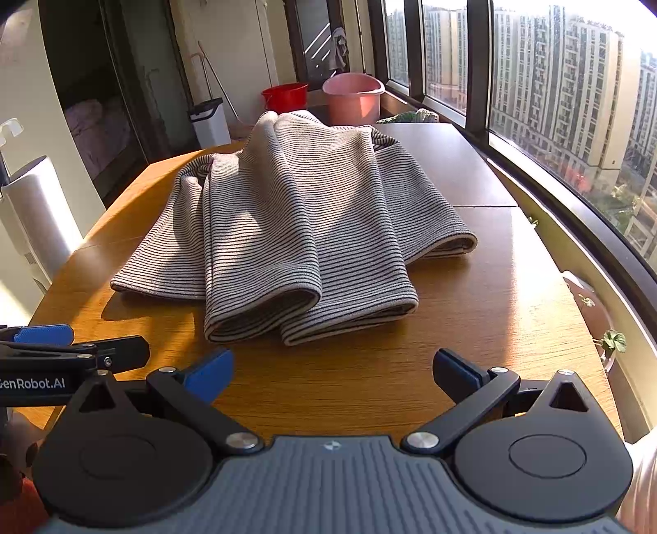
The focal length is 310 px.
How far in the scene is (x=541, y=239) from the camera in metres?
0.792

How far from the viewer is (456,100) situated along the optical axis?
1.293 meters

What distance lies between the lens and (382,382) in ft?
0.533

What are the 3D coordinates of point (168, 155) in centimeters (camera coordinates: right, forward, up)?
(-96.5, 147.2, 70.8)

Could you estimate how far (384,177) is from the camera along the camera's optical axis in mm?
304

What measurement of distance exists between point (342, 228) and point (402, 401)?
0.143 metres

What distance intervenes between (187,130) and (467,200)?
241.9cm

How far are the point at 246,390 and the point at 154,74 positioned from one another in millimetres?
2382

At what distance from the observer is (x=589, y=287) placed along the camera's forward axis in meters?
0.578

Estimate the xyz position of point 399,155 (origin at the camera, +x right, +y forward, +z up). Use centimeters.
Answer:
(7.4, 32.2, 13.9)

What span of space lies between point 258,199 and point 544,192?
36.40 inches

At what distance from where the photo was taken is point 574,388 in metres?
0.060

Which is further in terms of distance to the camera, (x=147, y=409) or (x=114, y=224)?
(x=114, y=224)

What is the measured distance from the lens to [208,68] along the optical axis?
168.2cm

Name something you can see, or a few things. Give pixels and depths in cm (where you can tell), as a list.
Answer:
- potted plant [611, 341]
- round wooden table [493, 311]: 18.4 cm
- grey striped garment [300, 229]: 21.7 cm

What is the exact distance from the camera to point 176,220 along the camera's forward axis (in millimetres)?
308

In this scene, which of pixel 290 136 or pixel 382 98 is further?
pixel 382 98

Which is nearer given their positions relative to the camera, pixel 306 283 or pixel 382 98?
pixel 306 283
